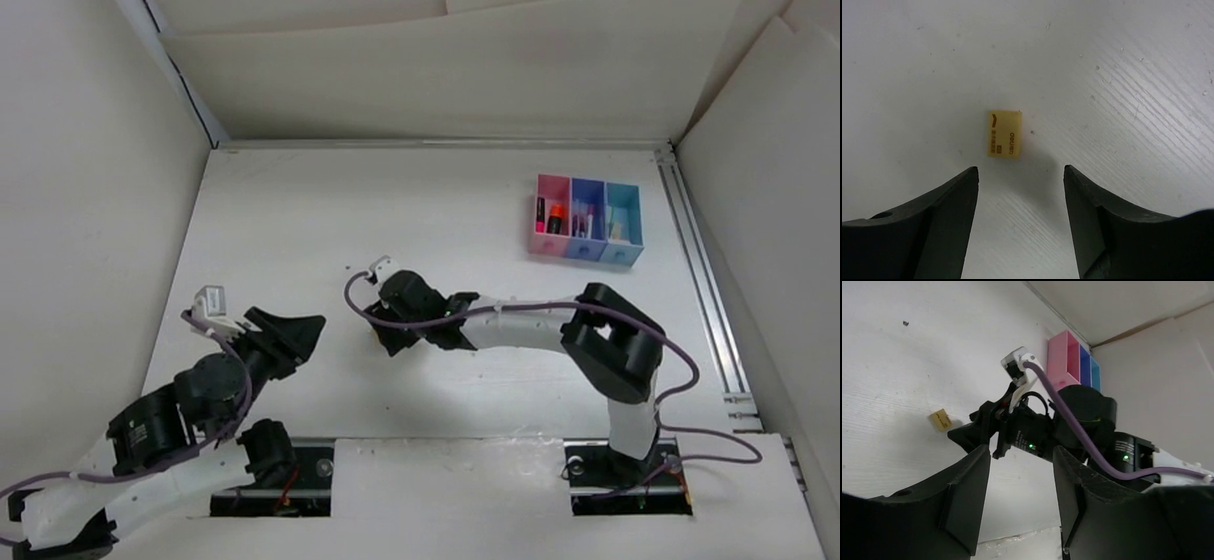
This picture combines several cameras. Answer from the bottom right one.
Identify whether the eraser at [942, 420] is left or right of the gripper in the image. left
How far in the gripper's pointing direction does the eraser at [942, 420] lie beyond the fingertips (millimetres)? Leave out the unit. 158
